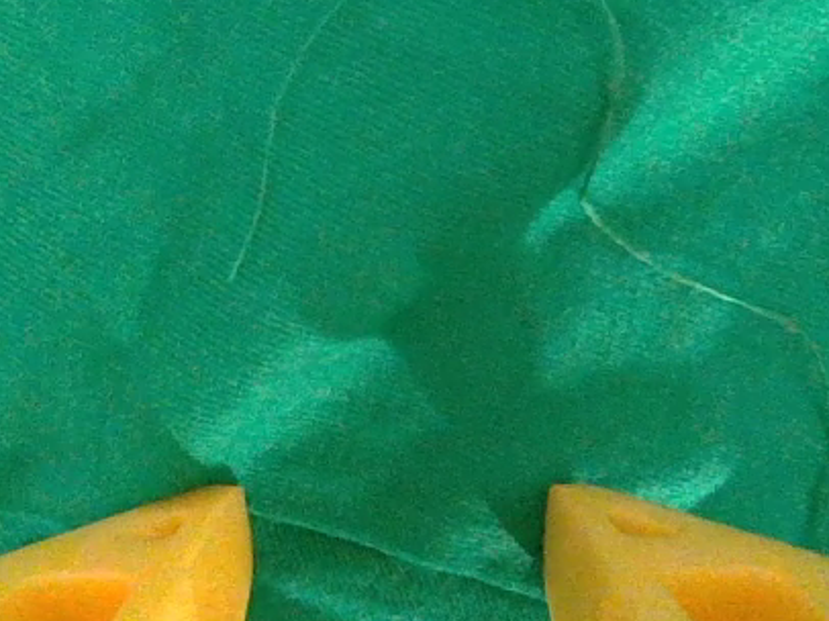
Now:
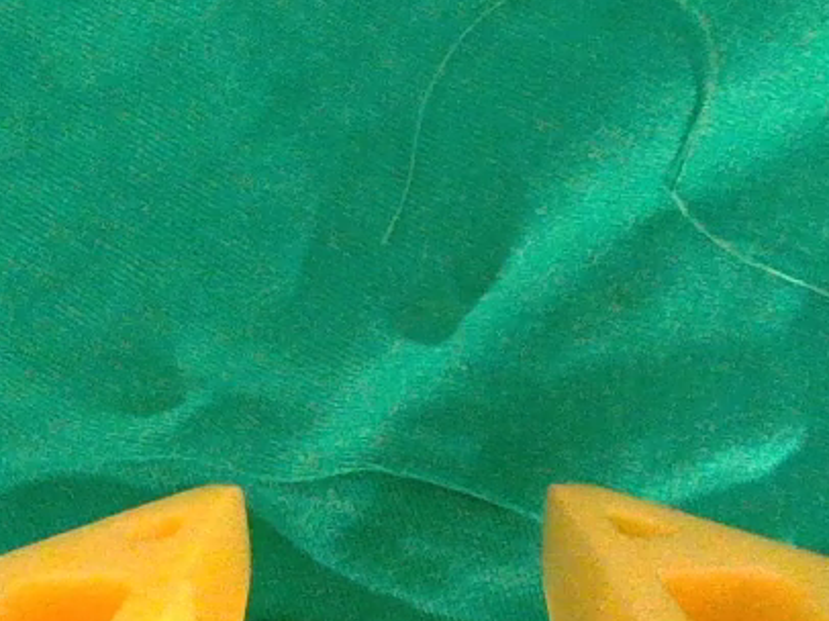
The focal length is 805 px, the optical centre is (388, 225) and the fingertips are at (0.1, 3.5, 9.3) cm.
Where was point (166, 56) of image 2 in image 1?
out of view
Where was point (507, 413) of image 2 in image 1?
[395, 448]
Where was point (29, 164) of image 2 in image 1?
out of view
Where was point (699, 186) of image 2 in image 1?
[615, 190]
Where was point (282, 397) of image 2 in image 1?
[135, 443]
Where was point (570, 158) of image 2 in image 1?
[453, 167]
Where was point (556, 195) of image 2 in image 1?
[440, 207]
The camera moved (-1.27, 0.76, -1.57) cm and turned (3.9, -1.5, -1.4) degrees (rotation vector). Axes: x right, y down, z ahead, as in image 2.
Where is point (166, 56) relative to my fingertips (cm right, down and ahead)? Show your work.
Same point in image 1: out of view, so can't triangulate
Estimated depth ≈ 9.8 cm
Right of the camera = (x - centre x) × depth / focal length = (166 - 388) × 9.8 / 805 = -2.7 cm
Down from the camera = (y - centre y) × depth / focal length = (56 - 225) × 9.8 / 805 = -2.1 cm
Offset = (right, down, depth) - fingertips = (-2.7, -2.1, 9.8) - (0.1, 3.5, 9.3) = (-2.8, -5.6, 0.5) cm
Would the fingertips close on that exact spot? no
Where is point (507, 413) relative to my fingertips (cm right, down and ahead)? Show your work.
Same point in image 1: (395, 448)
Lens distortion: small
Without the rotation = (395, 448) rotated by (-3.9, 1.5, 1.4) degrees = (410, 509)
Shift in x = 410 - 507 = -97 px
Pixels from centre = 410 - 388 = 22 px
Depth = (focal length × move right - pixels from centre × move ahead) / shift = (805 × (-1.27) - 22 × (-1.57)) / (-97) = (-1022.35 - (-34.54)) / (-97) = -987.81 / (-97) = 10.2 cm
Right of the camera = (x - centre x) × depth / focal length = (507 - 388) × 10.2 / 805 = 1.5 cm
Down from the camera = (y - centre y) × depth / focal length = (413 - 225) × 10.2 / 805 = 2.4 cm
Offset = (right, down, depth) - fingertips = (1.5, 2.4, 10.2) - (0.1, 3.5, 9.3) = (1.4, -1.1, 0.9) cm
Would the fingertips close on that exact spot? maybe
